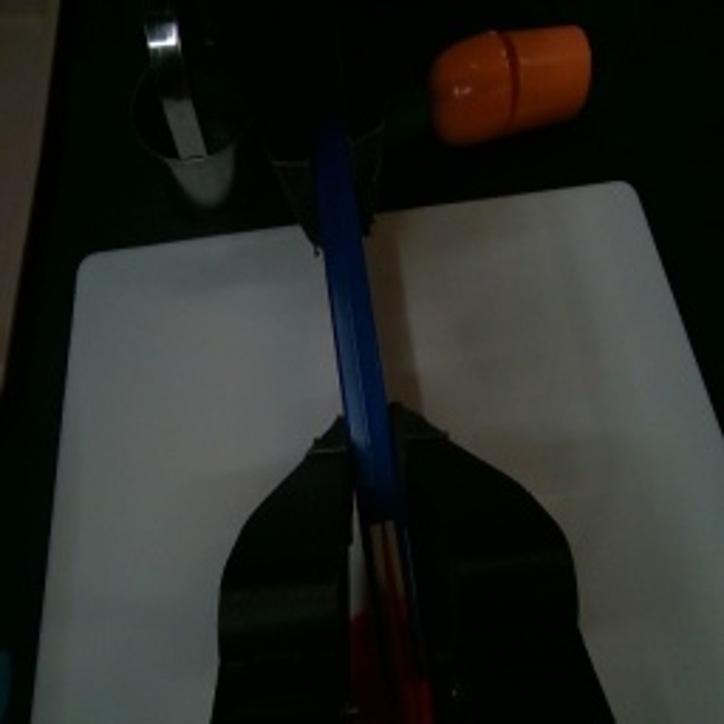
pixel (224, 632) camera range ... 69 mm
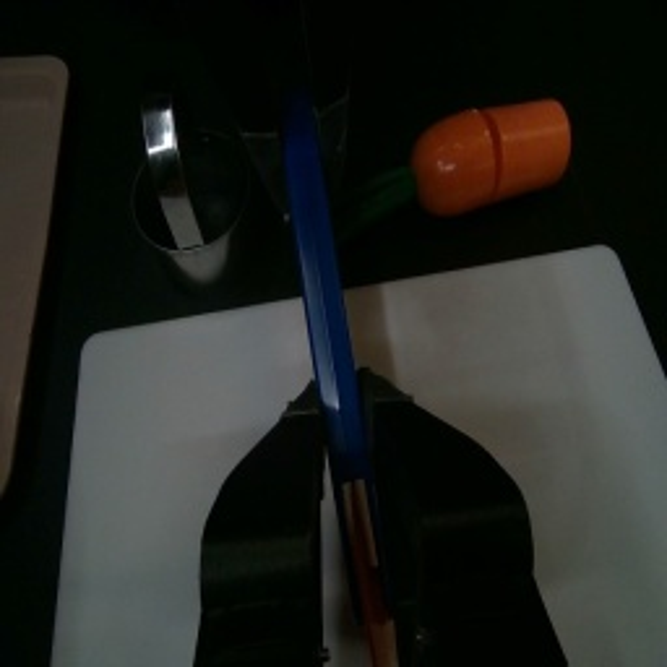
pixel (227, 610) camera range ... 69 mm
